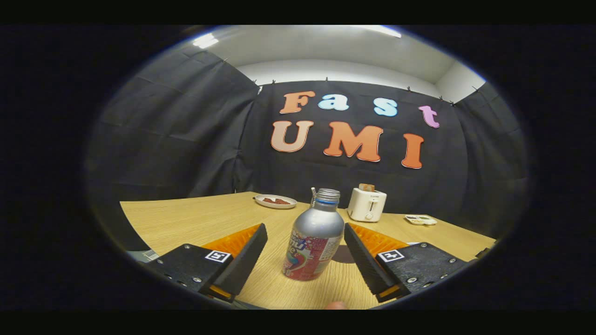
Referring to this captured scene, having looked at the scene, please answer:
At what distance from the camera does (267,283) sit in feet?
0.52

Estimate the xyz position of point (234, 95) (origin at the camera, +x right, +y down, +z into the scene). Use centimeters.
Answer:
(-54.6, -74.0, 101.9)

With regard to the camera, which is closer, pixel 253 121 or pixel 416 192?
pixel 416 192

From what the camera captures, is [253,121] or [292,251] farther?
[253,121]

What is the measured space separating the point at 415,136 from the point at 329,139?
1.912ft

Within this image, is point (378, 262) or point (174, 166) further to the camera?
point (174, 166)

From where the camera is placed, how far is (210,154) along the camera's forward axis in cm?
96.1

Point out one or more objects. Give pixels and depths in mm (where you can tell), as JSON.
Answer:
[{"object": "tabletop", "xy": [195, 218]}, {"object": "bottle", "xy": [313, 242], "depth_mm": 155}]

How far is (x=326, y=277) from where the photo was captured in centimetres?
19.0

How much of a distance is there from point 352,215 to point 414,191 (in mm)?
483

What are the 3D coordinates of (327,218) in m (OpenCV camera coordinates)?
(0.030, 0.058, 0.163)

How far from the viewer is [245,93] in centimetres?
110.5

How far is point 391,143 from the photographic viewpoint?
799mm

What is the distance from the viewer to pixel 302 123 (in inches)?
38.23

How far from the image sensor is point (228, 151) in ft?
3.48

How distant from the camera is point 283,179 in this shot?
95.2 cm

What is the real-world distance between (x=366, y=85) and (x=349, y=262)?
122.1cm

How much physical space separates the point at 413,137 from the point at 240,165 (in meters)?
1.23
